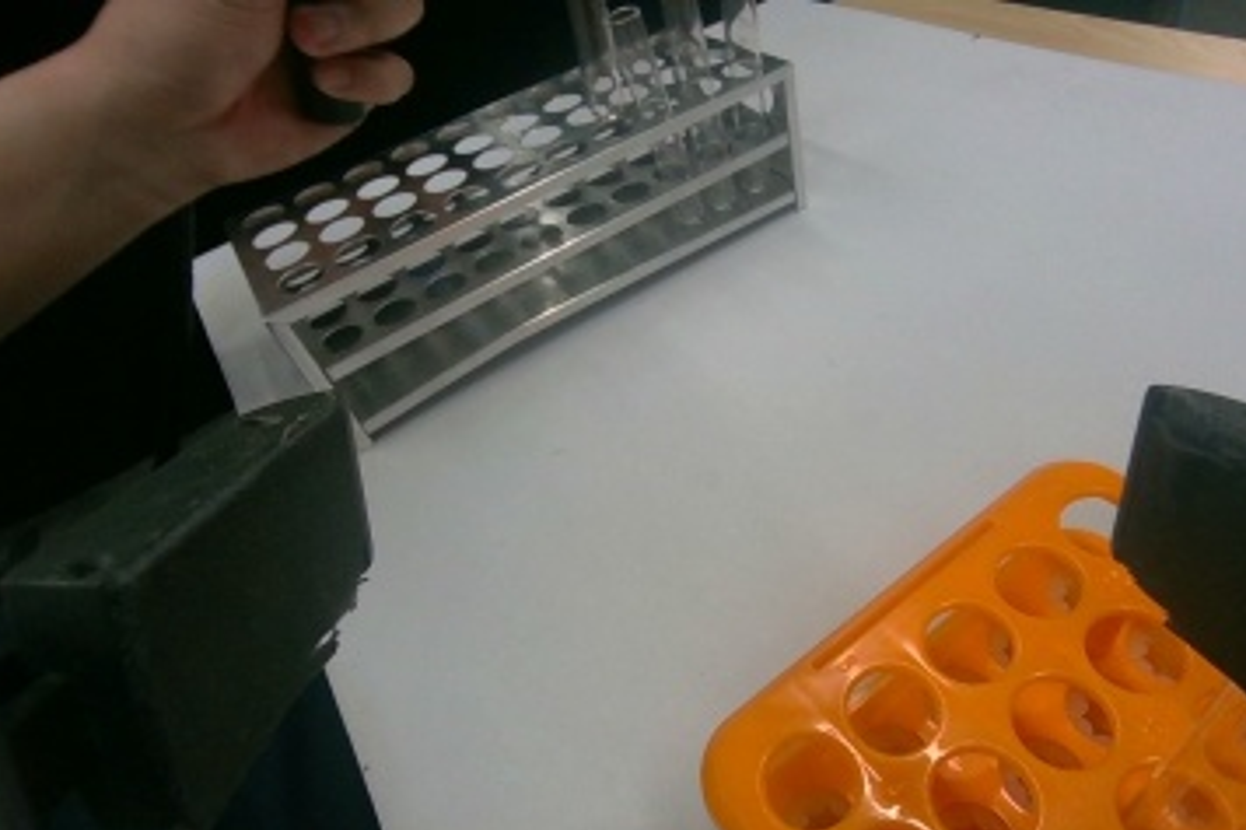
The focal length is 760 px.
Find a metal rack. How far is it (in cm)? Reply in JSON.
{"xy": [400, 236], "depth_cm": 29.6}
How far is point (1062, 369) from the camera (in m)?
0.27
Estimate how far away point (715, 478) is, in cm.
27.1
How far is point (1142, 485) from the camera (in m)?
0.08
